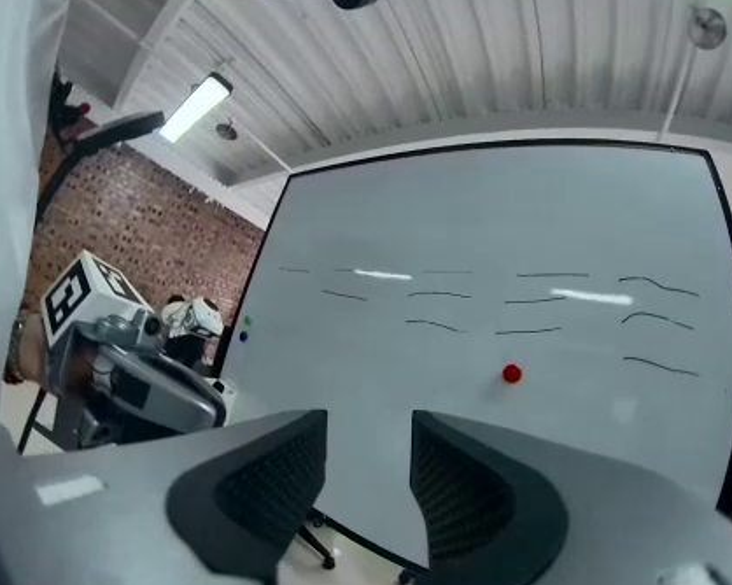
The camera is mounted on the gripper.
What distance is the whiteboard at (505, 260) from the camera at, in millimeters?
454 millimeters.

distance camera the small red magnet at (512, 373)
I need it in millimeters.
389 millimeters.

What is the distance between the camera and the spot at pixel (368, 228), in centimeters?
63.4 centimeters.

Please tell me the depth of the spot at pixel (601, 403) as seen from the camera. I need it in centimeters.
30.8 centimeters.

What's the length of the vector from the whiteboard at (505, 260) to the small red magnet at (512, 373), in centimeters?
20.4 centimeters.

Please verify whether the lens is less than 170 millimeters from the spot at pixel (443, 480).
Yes.

